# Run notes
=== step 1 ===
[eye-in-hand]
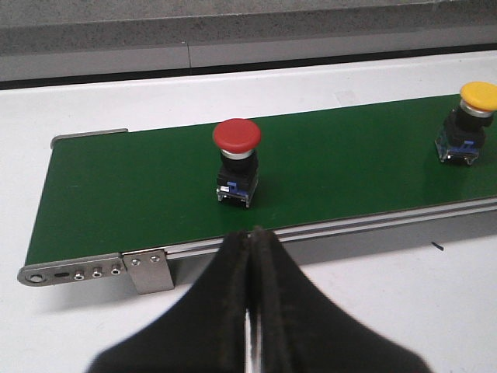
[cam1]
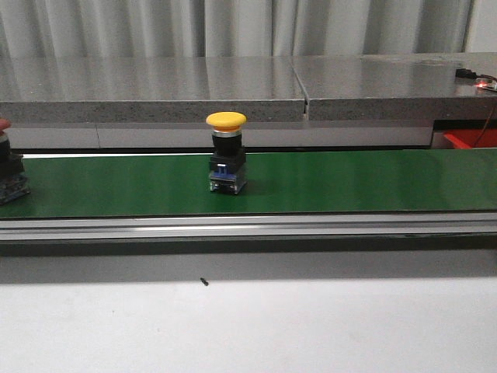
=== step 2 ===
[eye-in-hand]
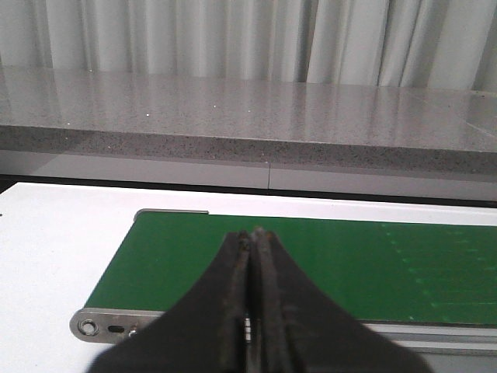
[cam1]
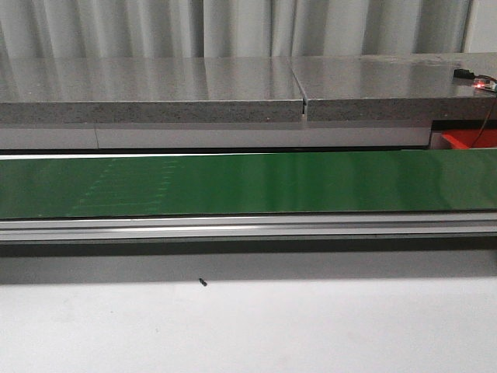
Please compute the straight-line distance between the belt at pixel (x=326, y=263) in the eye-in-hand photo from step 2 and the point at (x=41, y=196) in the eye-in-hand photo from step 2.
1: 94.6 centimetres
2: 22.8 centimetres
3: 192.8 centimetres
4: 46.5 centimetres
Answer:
4
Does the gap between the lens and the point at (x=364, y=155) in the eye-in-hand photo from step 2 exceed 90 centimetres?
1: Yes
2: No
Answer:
2
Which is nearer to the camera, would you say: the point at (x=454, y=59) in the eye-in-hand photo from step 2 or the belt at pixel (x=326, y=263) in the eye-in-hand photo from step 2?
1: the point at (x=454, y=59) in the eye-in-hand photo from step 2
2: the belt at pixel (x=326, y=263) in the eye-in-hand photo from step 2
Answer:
2
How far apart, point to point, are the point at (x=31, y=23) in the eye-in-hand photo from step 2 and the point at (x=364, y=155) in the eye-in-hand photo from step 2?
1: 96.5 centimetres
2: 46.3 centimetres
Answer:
1
